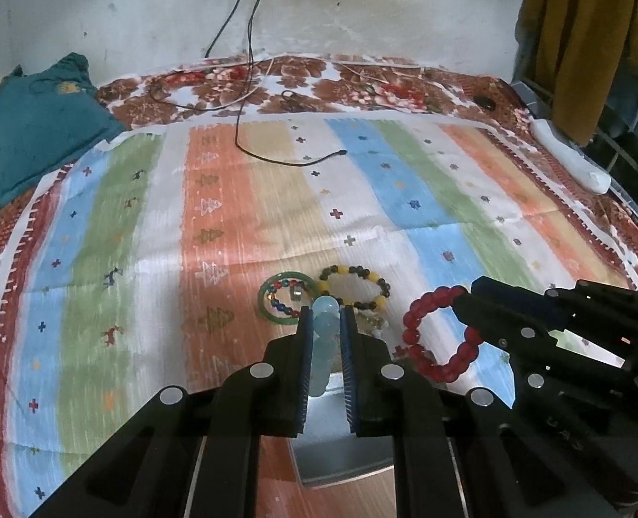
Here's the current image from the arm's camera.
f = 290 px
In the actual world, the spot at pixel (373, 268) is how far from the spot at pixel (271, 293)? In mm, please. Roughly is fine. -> 136 mm.
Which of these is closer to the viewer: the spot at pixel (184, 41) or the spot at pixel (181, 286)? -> The spot at pixel (181, 286).
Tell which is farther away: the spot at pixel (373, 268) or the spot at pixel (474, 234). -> The spot at pixel (474, 234).
